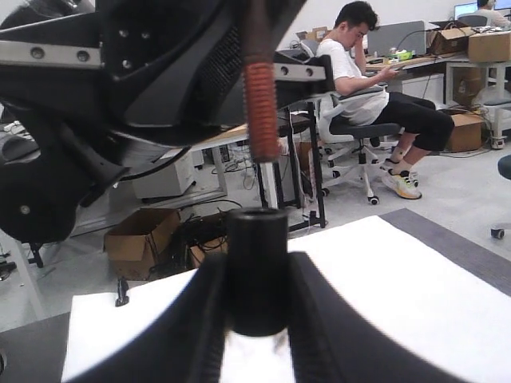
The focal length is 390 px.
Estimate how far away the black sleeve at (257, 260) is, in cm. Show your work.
Actual size ≈ 3.5 cm
Edge pixels: (257, 207), (257, 337)
Size in the image = 337 - 207 = 130 px
Distance = focal length · actual size / size in the image = 390 · 3.5 / 130 = 10.5 cm
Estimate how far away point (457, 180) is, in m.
2.80
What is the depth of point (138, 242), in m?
2.11
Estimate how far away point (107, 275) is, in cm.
228.3
